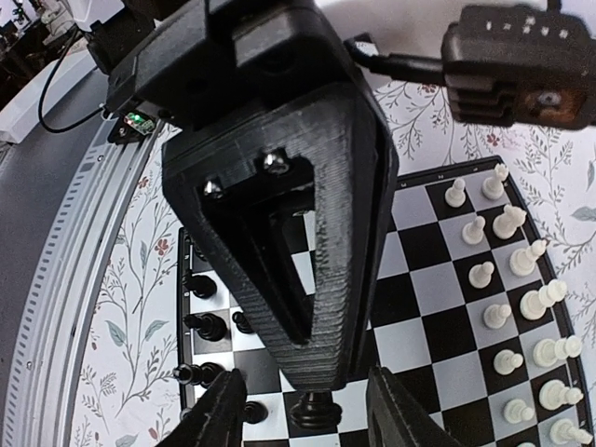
**Question:** Could you estimate how far pixel column 30, row 266 is from the camera, in inches? Tell me briefly.
**Answer:** The depth is 12.2 inches.

**Question:** Report the point-to-point distance between pixel column 526, row 249 and pixel column 391, row 153. I need it in inches. Tell me briefly.
**Answer:** approx 5.7 inches

**Question:** Compute the depth of pixel column 168, row 262 in camera coordinates. I need it in inches. Tell me briefly.
**Answer:** Pixel column 168, row 262 sits about 10.5 inches away.

**Question:** please estimate depth for pixel column 391, row 153
I need it in inches. Tell me briefly.
**Answer:** It's roughly 3.8 inches from the lens.

**Question:** When you look at this picture and think about how far things are from the camera, which would you say is nearer, pixel column 415, row 343 or pixel column 122, row 182? Tell me briefly.
**Answer:** Pixel column 415, row 343, it seems.

